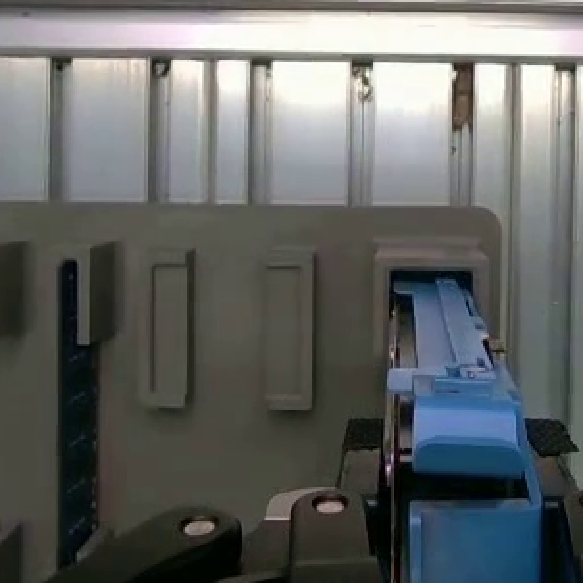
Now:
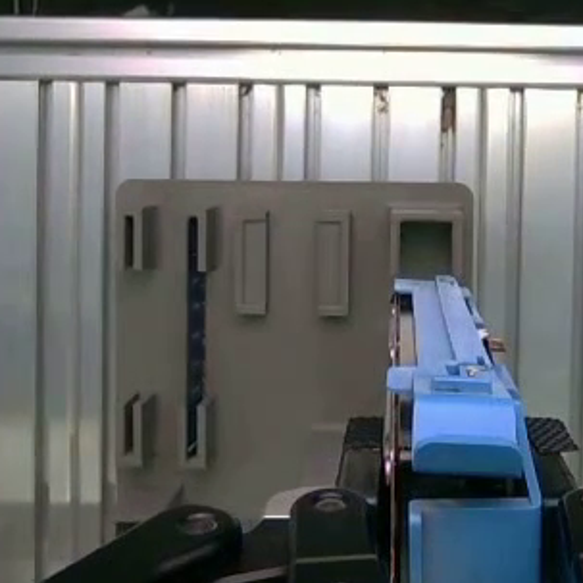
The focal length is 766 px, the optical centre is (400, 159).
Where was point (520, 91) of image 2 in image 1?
[570, 69]
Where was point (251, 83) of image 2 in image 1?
[169, 58]
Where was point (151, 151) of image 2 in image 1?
[19, 159]
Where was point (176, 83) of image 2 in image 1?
[57, 58]
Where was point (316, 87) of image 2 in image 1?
[266, 63]
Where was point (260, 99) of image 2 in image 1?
[182, 81]
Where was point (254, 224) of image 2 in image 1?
[169, 270]
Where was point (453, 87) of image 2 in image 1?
[470, 63]
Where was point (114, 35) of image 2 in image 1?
out of view
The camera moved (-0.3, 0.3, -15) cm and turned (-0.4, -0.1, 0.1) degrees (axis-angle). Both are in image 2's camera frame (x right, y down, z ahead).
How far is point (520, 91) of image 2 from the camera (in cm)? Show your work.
Same point in image 1: (570, 69)
Lens distortion: small
With the camera's turn undone = (570, 69) rotated by (0.4, 0.1, -0.1) degrees = (571, 63)
Shift in x = 571 − 520 = 51 px
Pixels from centre = 571 − 400 = 171 px
Depth = (focal length × move right − pixels from centre × move ahead) / shift = (766 × (-0.3) − 171 × (-15)) / 51 = (-229.8 − (-2565)) / 51 = 2335.2 / 51 = 45.8 cm
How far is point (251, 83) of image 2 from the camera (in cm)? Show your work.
Same point in image 1: (169, 58)
Lens distortion: small
With the camera's turn undone = (169, 58) rotated by (0.4, 0.1, -0.1) degrees = (170, 53)
Shift in x = 170 − 251 = -81 px
Pixels from centre = 170 − 400 = -230 px
Depth = (focal length × move right − pixels from centre × move ahead) / shift = (766 × (-0.3) − (-230) × (-15)) / (-81) = (-229.8 − 3450) / (-81) = -3679.8 / (-81) = 45.4 cm
